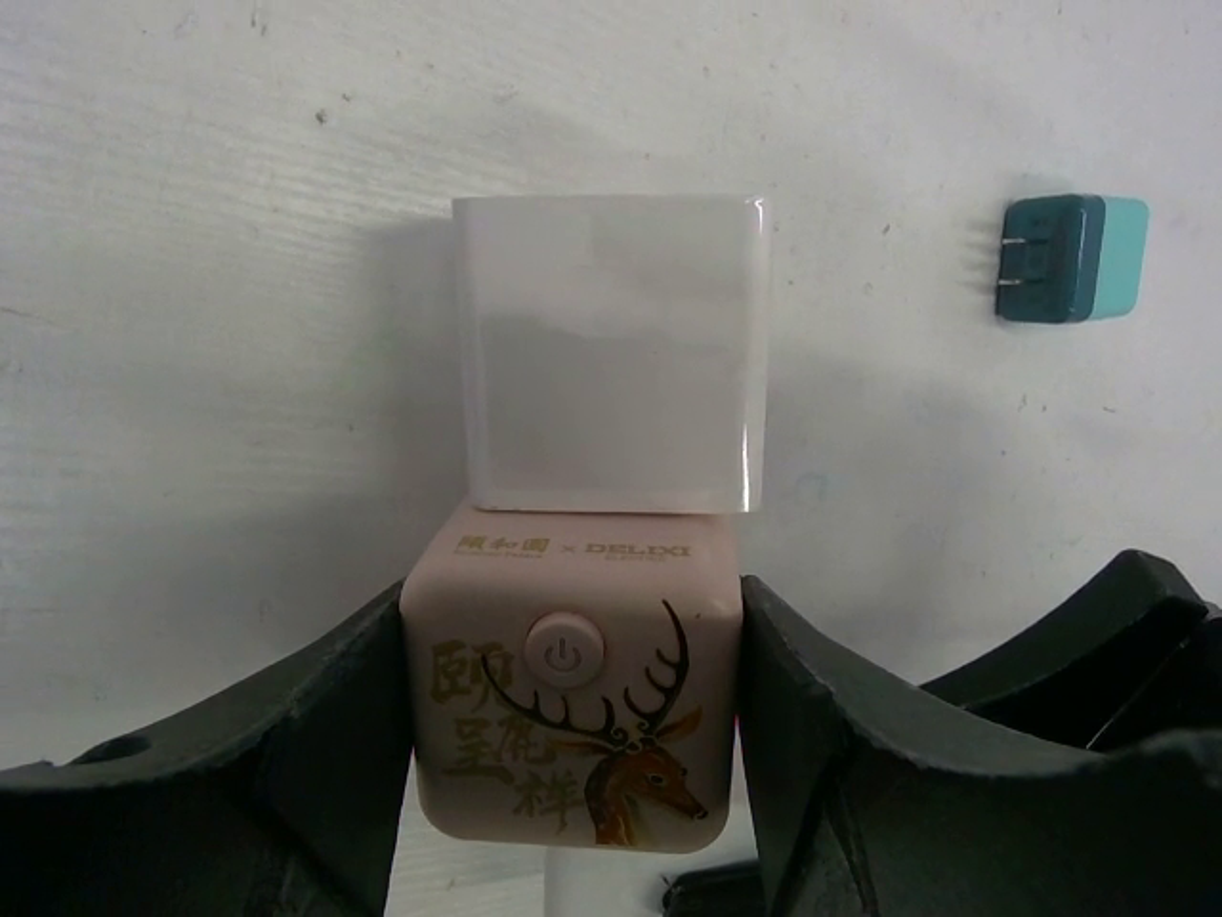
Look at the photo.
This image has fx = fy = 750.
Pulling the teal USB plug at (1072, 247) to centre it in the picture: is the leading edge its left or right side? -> Left.
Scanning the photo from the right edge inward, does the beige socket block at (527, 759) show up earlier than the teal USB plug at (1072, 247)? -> No.
